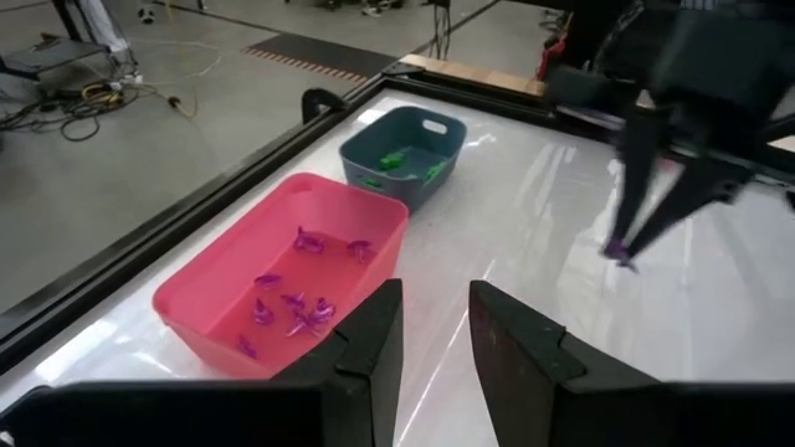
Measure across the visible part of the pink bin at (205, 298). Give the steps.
Real span: about 19.3 cm
Edges: (195, 352), (379, 196)
Span in pixels = sqrt((379 - 195)^2 + (352 - 196)^2) = 241 px
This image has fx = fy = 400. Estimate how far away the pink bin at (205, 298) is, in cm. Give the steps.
Depth = focal length * real span / span in pixels = 400 * 19.3 / 241 = 32.0 cm
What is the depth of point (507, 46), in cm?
323.4
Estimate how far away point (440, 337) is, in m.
0.339
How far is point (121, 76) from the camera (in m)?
2.623
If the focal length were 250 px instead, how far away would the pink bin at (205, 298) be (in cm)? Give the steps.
Depth = focal length * real span / span in pixels = 250 * 19.3 / 241 = 20.0 cm
